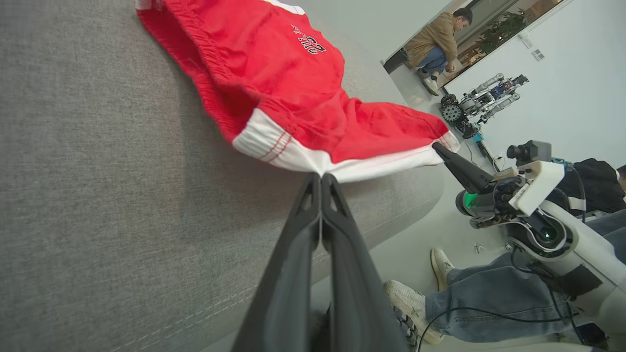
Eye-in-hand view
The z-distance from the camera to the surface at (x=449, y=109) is 278.2 centimeters.
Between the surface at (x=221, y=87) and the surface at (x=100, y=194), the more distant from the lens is the surface at (x=221, y=87).
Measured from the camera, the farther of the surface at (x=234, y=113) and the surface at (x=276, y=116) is the surface at (x=234, y=113).
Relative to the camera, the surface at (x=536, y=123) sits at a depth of 284.3 centimeters.
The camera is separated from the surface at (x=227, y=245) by 17.2 centimeters.
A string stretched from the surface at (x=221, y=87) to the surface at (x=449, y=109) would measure 317.2 centimeters.
